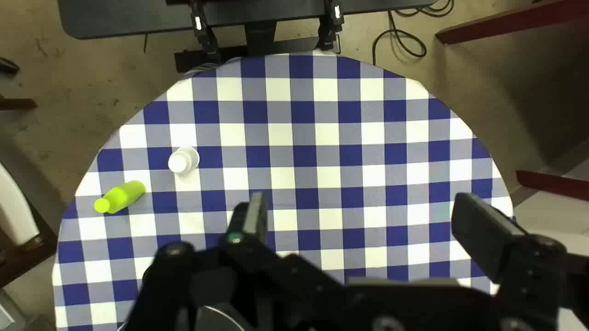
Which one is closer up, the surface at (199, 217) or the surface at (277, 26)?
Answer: The surface at (199, 217)
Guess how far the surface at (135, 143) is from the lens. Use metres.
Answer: Around 0.60m
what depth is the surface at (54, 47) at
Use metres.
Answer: Around 1.27m
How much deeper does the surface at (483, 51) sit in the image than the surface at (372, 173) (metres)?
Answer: Around 0.78m
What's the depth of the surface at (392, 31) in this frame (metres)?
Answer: Around 1.39m
